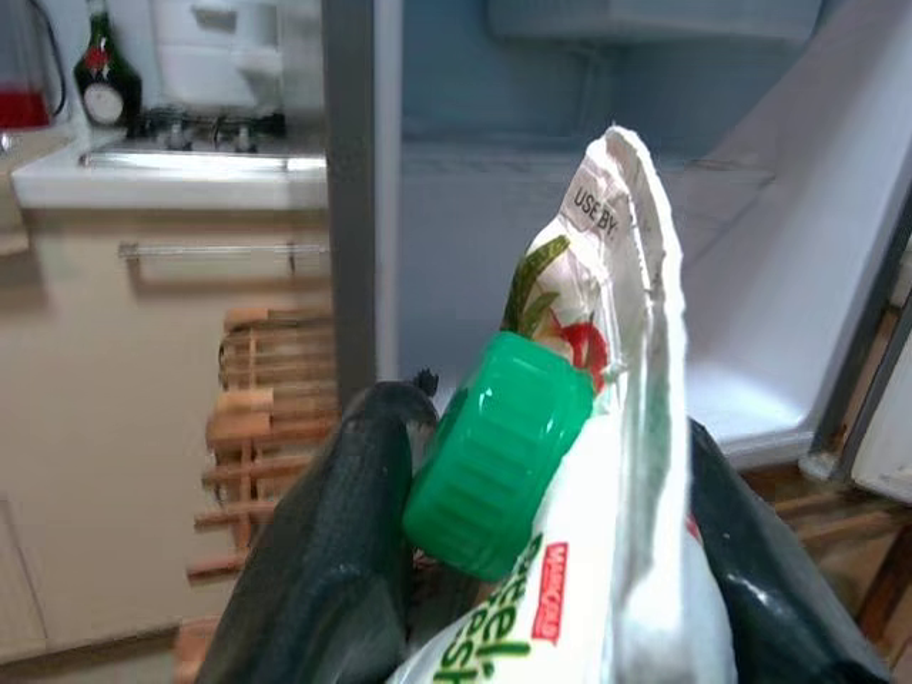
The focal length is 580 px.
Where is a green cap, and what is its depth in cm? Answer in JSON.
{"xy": [508, 428], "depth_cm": 6.7}
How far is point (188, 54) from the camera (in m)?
0.887
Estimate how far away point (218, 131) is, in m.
0.860
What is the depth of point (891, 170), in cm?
38.3
